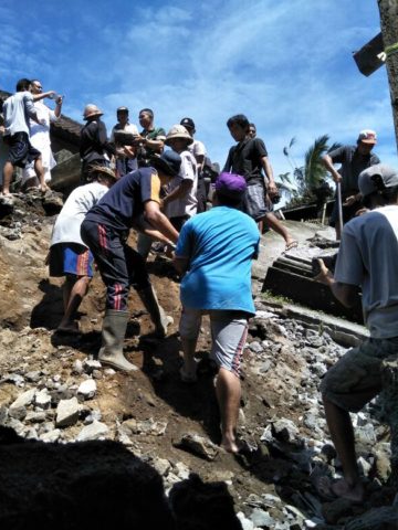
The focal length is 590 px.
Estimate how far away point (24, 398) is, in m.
4.29
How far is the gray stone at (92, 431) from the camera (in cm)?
391.0
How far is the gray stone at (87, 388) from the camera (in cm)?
434.0
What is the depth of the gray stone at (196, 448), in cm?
391.4
